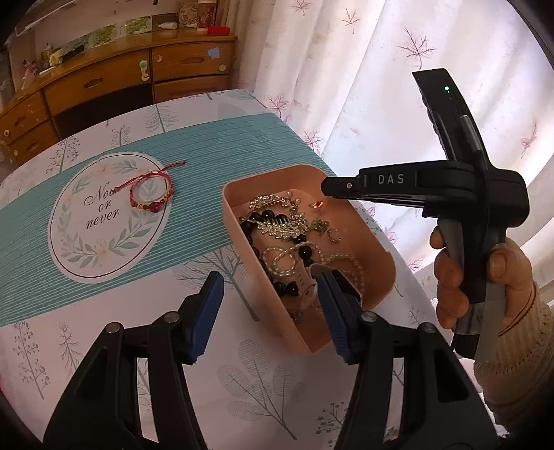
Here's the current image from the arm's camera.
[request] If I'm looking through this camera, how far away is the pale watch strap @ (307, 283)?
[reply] ~17.1 centimetres
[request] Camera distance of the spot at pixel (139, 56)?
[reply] ~50.5 centimetres
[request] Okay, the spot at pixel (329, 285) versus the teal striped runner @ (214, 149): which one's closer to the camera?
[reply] the spot at pixel (329, 285)
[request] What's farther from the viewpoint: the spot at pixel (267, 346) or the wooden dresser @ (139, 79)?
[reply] the wooden dresser @ (139, 79)
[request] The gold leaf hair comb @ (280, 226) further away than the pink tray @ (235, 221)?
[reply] yep
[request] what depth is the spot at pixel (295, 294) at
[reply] ~20.0 centimetres
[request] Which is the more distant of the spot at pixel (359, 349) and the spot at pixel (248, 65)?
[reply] the spot at pixel (248, 65)
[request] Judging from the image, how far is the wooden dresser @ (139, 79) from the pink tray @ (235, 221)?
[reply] ~83.3 centimetres
